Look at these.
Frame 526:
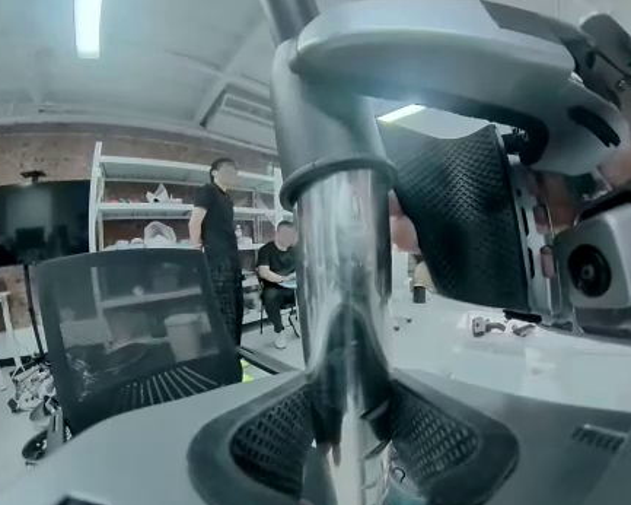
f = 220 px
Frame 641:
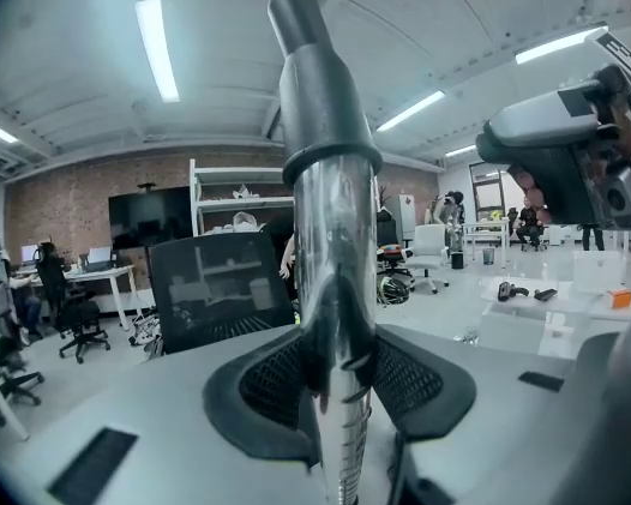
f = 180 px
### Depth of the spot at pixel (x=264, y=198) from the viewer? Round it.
256 cm.

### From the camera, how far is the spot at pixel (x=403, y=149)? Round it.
450 cm.

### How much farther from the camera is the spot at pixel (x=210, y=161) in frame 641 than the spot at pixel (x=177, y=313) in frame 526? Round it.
213 cm.

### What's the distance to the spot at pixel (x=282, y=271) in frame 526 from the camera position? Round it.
229 cm.

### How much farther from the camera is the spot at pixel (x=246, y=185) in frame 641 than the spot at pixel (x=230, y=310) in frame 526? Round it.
137 cm.

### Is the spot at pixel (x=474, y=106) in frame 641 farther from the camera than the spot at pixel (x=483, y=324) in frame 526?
Yep.

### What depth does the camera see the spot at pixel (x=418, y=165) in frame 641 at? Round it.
494 cm.

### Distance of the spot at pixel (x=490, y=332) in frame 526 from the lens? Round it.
107 cm.

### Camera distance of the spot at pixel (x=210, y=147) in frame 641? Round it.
271 cm.

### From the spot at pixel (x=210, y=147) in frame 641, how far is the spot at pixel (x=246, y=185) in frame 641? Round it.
97 cm.

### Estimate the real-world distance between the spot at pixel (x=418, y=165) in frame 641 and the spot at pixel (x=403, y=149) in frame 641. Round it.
88 cm.

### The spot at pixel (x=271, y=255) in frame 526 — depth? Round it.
231 cm.

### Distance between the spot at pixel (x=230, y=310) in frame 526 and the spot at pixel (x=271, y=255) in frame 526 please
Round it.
80 cm.

